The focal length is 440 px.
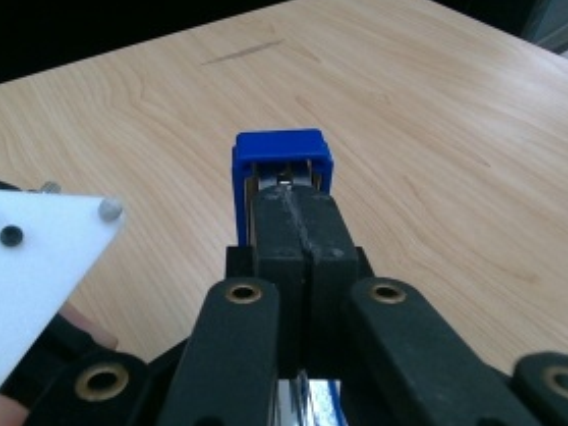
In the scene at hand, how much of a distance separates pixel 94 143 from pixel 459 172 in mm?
260

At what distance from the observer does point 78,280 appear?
9.1cm

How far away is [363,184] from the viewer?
0.976 feet

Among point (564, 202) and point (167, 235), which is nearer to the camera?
point (167, 235)

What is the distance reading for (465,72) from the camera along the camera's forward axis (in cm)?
40.1

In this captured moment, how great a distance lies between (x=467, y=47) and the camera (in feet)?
1.419

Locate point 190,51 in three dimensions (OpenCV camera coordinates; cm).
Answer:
(-8.9, -15.3, 41.1)

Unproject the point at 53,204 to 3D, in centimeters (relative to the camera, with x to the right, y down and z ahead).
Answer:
(-5.2, -0.2, 9.7)

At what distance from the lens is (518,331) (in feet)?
0.757

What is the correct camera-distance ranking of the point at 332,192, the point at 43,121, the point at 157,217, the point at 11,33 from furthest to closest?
1. the point at 11,33
2. the point at 43,121
3. the point at 332,192
4. the point at 157,217

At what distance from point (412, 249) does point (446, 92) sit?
17.9 cm

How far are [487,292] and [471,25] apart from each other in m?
0.336

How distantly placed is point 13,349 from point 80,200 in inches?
1.51

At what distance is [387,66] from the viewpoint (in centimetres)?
40.4

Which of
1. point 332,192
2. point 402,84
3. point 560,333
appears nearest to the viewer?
point 560,333

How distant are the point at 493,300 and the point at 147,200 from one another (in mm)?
209

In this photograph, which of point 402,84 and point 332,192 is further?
point 402,84

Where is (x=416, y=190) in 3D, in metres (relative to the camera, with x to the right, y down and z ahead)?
(0.086, -0.015, 0.296)

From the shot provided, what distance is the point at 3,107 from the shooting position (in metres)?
0.343

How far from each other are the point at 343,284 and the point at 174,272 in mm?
181

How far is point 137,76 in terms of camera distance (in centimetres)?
37.9

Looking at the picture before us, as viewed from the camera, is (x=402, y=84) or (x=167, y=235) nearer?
(x=167, y=235)

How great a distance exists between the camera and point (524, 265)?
0.258 meters
